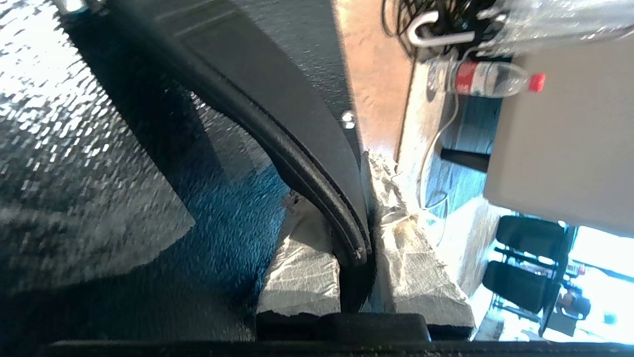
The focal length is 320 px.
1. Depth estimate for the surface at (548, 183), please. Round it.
roughly 64 cm
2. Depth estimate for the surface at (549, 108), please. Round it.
roughly 63 cm
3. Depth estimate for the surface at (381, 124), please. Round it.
roughly 59 cm
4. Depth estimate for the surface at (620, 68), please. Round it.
roughly 57 cm
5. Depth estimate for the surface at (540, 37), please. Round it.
roughly 48 cm
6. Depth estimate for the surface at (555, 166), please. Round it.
roughly 63 cm
